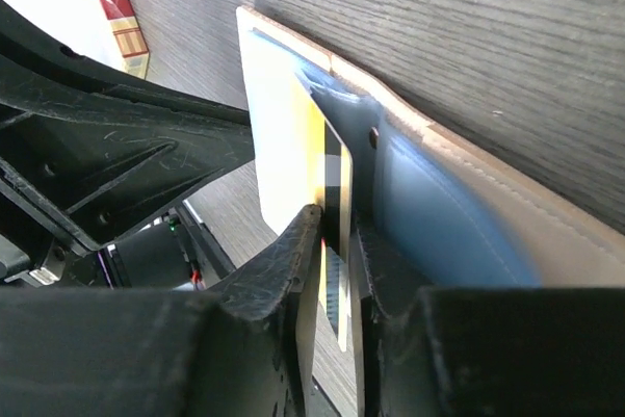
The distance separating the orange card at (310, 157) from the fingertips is 22 millimeters.
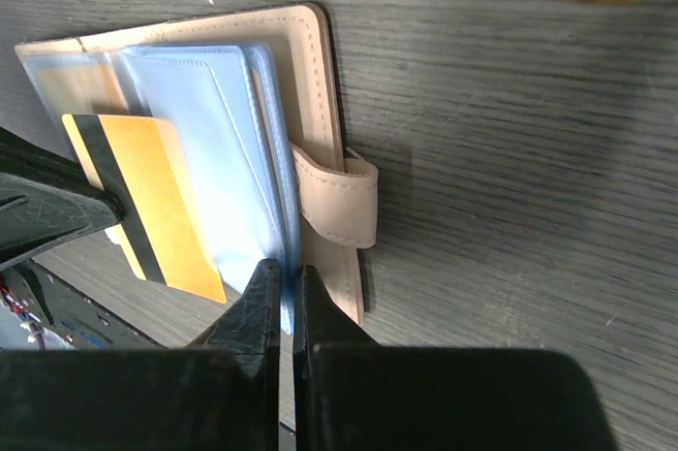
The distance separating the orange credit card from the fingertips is 64 millimeters.
